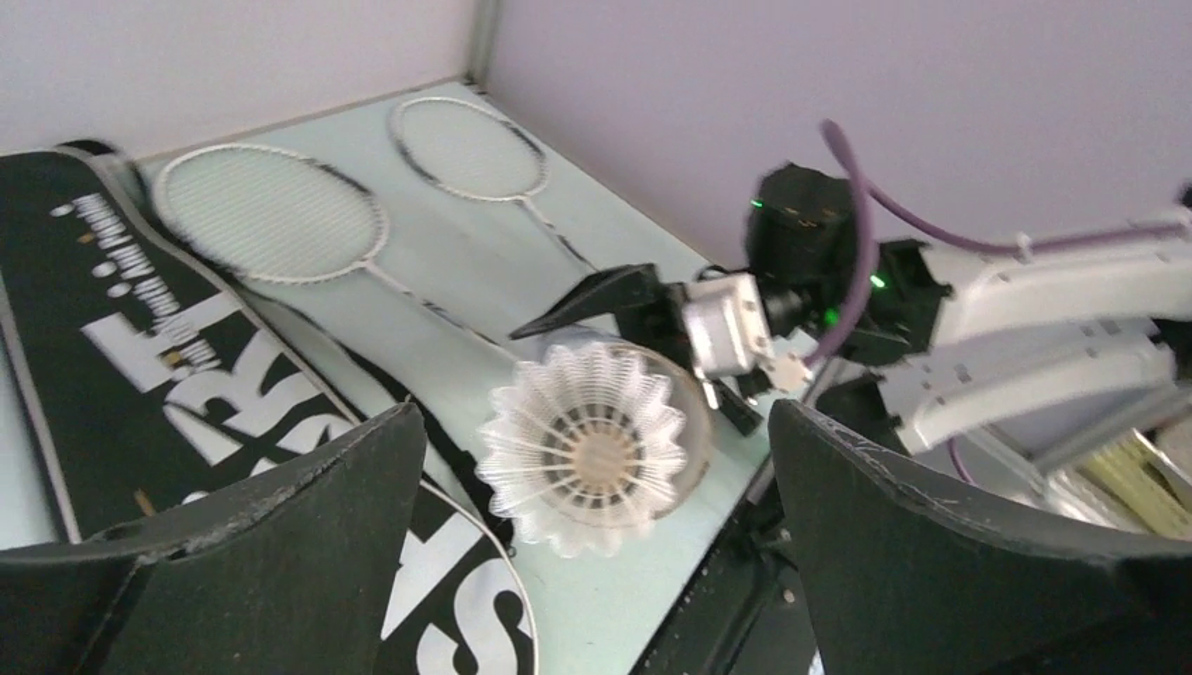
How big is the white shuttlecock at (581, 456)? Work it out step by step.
Physical size ≈ 6.9 cm
Edges: (577, 349), (585, 548)
Size in pixels = √((585 − 577)² + (548 − 349)²) = 199 px
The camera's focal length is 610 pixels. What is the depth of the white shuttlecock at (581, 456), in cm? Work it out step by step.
Distance = focal length × physical size / size in pixels = 610 × 6.9 / 199 = 21.2 cm
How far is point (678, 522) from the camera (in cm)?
57.2
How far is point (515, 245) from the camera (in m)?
0.745
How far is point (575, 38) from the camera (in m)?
0.881
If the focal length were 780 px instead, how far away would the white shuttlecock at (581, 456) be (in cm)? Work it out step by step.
Distance = focal length × physical size / size in pixels = 780 × 6.9 / 199 = 27.0 cm
